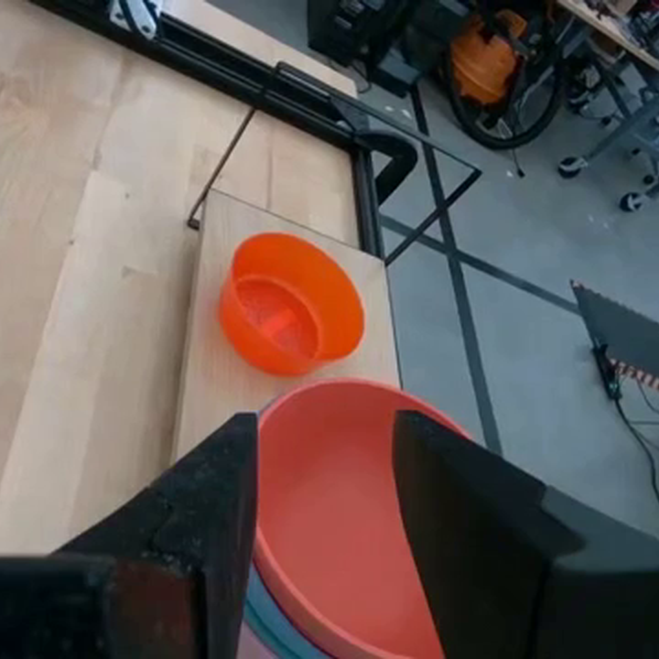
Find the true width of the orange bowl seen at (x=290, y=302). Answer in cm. 11.6 cm
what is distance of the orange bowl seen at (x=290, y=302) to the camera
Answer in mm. 500 mm
